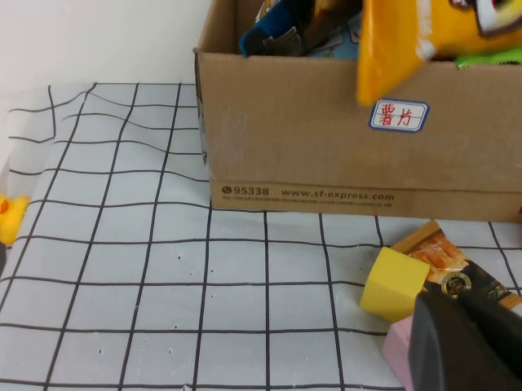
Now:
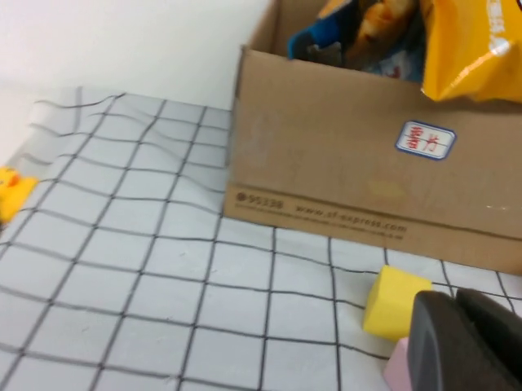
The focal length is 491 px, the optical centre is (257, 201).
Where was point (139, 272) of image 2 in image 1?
[141, 284]
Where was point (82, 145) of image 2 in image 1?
[63, 155]
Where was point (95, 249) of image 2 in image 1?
[95, 267]
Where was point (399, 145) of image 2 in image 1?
[373, 124]
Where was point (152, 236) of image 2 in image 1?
[147, 243]
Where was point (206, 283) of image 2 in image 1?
[205, 284]
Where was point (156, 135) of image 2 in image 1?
[134, 128]
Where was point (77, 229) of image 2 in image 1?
[75, 247]
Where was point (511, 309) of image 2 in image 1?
[503, 261]
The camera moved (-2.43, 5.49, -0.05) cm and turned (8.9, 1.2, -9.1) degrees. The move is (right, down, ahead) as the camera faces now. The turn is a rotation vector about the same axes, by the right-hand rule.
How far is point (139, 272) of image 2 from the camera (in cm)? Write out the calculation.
Same point in image 1: (141, 284)
Lens distortion: small
Corrected for the turn = (141, 284) rotated by (-8.9, -1.2, 9.1) degrees = (107, 344)
Parallax in y = 344 - 272 = 72 px
Pixels from centre = 344 - 201 = 143 px
Depth = (focal length × move down - pixels from centre × move ahead) / parallax = (491 × 5.49 - 143 × (-0.05)) / 72 = (2695.59 - (-7.15)) / 72 = 2702.74 / 72 = 37.5 cm
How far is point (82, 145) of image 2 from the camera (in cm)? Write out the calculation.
Same point in image 1: (63, 155)
Lens distortion: small
Corrected for the turn = (63, 155) rotated by (-8.9, -1.2, 9.1) degrees = (56, 200)
Parallax in y = 200 - 145 = 55 px
Pixels from centre = 200 - 201 = -1 px
Depth = (focal length × move down - pixels from centre × move ahead) / parallax = (491 × 5.49 - (-1) × (-0.05)) / 55 = (2695.59 - 0.05) / 55 = 2695.54 / 55 = 49.0 cm
